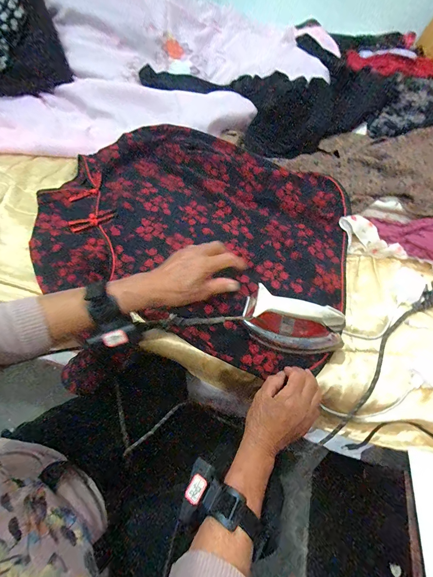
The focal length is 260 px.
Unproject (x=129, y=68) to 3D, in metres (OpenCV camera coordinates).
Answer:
(-0.266, -0.675, 0.809)

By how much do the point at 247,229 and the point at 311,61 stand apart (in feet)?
2.311

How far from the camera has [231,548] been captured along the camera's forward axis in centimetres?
28.7

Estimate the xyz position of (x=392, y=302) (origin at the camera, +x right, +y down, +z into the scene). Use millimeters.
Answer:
(334, 26, 501)

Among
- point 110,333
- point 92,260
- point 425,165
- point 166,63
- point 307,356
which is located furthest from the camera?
point 166,63

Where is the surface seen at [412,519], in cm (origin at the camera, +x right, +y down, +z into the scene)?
(27.1, 31.9, 36.5)

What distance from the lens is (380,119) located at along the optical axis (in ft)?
2.232

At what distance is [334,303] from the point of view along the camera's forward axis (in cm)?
48.5

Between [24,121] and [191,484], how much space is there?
0.947 metres

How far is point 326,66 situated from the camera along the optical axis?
841 millimetres

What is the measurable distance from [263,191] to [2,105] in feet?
2.397

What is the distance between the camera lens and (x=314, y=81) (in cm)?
77.4

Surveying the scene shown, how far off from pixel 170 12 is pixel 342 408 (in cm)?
124.4

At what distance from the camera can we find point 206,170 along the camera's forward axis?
64.9cm

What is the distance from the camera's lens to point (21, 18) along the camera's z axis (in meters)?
0.779

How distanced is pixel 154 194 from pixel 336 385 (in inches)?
21.39

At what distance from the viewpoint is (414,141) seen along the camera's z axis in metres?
0.620

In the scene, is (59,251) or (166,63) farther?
(166,63)

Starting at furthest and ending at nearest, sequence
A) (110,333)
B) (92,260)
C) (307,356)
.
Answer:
(92,260), (307,356), (110,333)

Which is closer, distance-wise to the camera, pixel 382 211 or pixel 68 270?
pixel 68 270

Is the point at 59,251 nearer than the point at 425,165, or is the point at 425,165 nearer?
the point at 59,251

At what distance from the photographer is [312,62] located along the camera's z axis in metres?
0.844

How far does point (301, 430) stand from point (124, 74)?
100.2 cm
